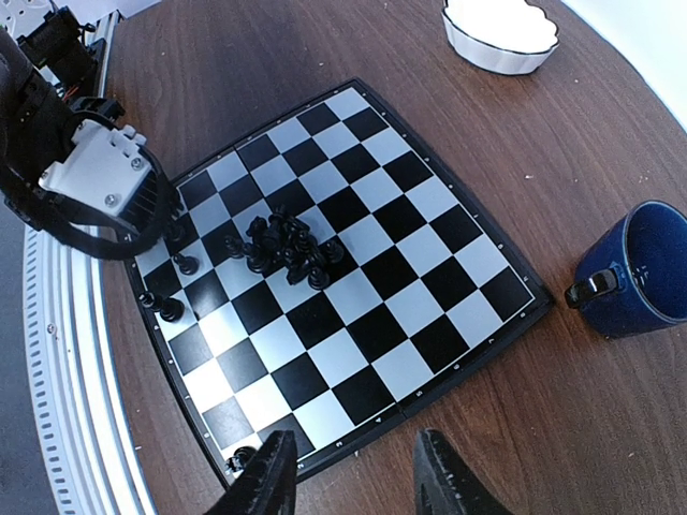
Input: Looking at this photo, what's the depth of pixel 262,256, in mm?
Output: 269 mm
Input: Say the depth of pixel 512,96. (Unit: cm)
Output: 33.9 cm
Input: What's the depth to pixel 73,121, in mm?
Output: 173 mm
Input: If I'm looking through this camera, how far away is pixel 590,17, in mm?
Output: 395 mm
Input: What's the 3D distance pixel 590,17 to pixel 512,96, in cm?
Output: 28.7 cm
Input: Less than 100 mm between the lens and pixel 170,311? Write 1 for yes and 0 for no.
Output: 0
